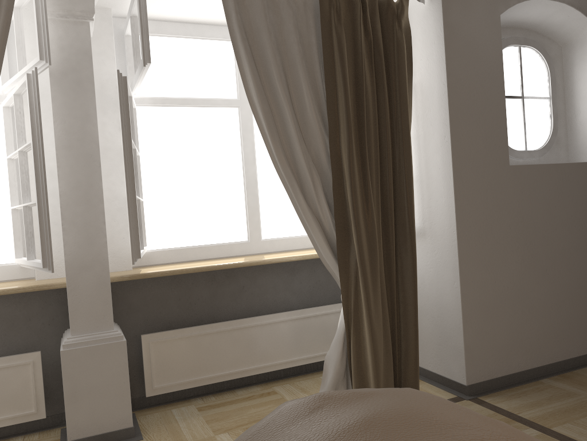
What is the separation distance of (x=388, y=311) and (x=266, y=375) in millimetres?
984

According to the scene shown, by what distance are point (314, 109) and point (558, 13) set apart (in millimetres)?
1806

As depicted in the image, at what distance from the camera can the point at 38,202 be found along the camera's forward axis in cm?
226

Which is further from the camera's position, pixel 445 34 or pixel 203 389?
pixel 203 389

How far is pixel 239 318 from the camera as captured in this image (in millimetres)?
3194

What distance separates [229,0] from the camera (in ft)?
7.96

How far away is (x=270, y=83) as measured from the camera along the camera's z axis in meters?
2.54

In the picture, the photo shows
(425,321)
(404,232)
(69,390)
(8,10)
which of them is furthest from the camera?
(425,321)

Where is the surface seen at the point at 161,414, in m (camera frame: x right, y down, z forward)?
(-0.73, 1.08, 2.83)

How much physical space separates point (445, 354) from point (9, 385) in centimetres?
234

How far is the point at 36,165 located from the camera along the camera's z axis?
2.26m

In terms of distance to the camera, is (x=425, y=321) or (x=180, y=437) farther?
(x=425, y=321)

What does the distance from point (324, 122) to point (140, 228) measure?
1.13 m

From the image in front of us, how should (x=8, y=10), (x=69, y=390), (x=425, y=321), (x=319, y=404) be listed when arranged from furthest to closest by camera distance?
(x=425, y=321) > (x=69, y=390) > (x=8, y=10) > (x=319, y=404)

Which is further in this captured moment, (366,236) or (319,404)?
(366,236)

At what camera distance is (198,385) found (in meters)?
2.98

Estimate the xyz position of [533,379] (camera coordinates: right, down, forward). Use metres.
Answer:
(1.39, 0.92, 2.94)

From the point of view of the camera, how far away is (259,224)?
11.1 feet

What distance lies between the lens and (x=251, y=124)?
3.35 meters

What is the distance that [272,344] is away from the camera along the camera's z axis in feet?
10.4

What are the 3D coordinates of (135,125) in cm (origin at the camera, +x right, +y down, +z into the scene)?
(-94, -56, 301)

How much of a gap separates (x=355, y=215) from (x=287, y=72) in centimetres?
80

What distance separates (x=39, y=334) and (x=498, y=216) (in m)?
2.61
